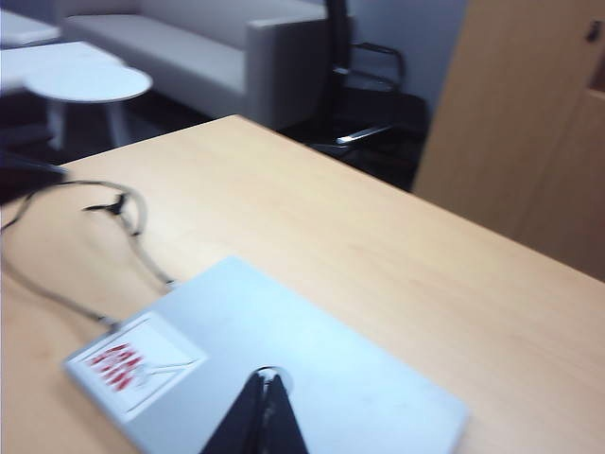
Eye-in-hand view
viewer distance to the laptop near column 312, row 377 = 0.4 metres
the spot at column 590, row 323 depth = 0.6 metres
the spot at column 386, row 223 z distance from camera = 0.7 metres
farther from viewpoint the spot at column 529, row 99 vs the spot at column 3, row 43 = the spot at column 3, row 43
camera-to-spot at column 141, row 29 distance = 2.8 metres
